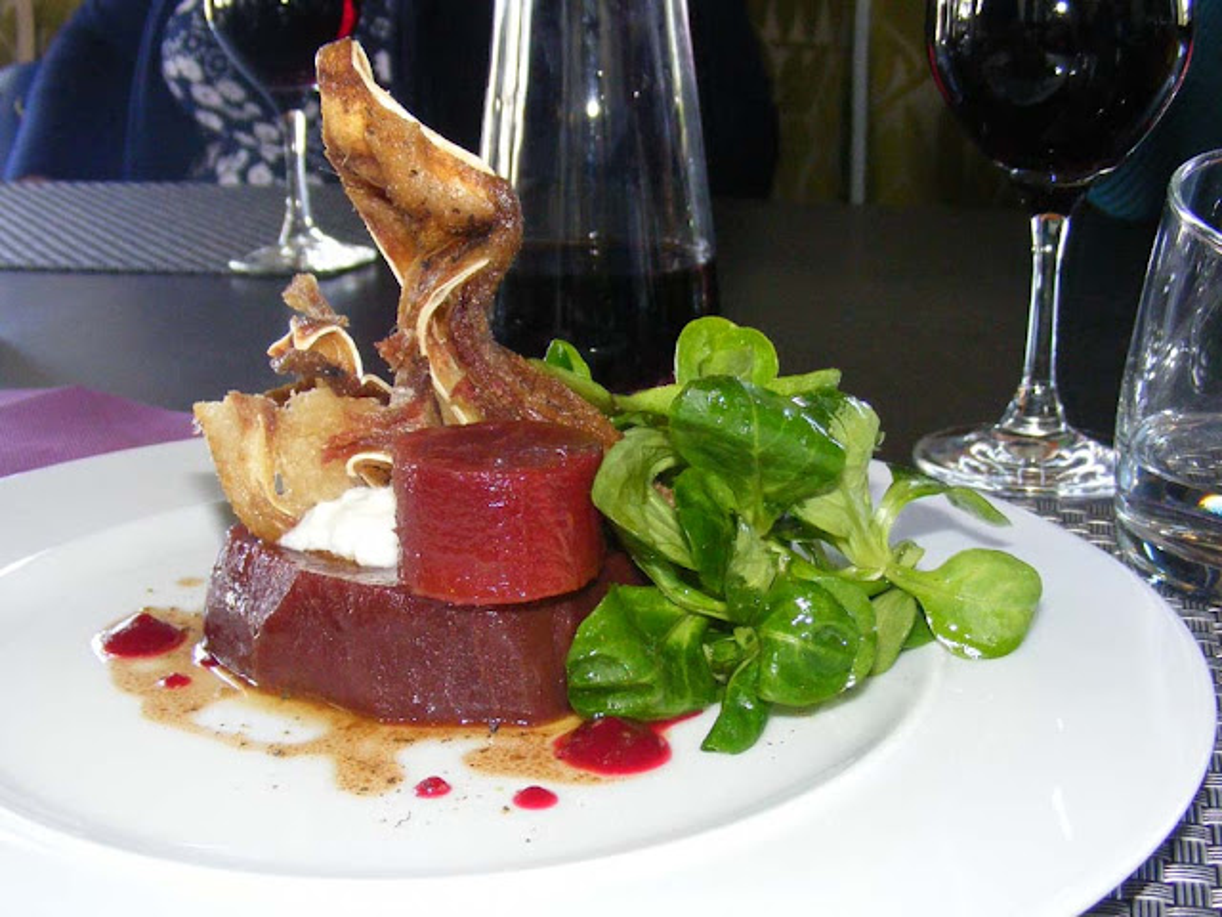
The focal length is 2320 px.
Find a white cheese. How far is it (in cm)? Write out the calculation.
Location: (352, 528)
Opposite edges: (281, 537), (394, 526)
Size in the image = sqrt((394 - 281)**2 + (537 - 526)**2) = 114 px
Physical size ~ 2.7 cm
Depth = focal length * physical size / size in the image = 2320 * 2.7 / 114 = 54.9 cm
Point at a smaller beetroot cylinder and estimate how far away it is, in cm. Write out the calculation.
Location: (497, 511)
Opposite edges: (398, 511), (598, 514)
Size in the image = sqrt((598 - 398)**2 + (514 - 511)**2) = 200 px
Physical size ~ 4.5 cm
Depth = focal length * physical size / size in the image = 2320 * 4.5 / 200 = 52.2 cm
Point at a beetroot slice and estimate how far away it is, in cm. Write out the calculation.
Location: (392, 637)
Opposite edges: (205, 610), (564, 663)
Size in the image = sqrt((564 - 205)**2 + (663 - 610)**2) = 363 px
Physical size ~ 8.4 cm
Depth = focal length * physical size / size in the image = 2320 * 8.4 / 363 = 53.7 cm
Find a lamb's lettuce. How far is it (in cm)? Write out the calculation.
Location: (768, 547)
Opposite edges: (539, 363), (1001, 654)
Size in the image = sqrt((1001 - 539)**2 + (654 - 363)**2) = 546 px
Physical size ~ 12.1 cm
Depth = focal length * physical size / size in the image = 2320 * 12.1 / 546 = 51.4 cm
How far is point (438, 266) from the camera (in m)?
0.553
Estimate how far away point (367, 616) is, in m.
0.538
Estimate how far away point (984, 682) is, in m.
0.501
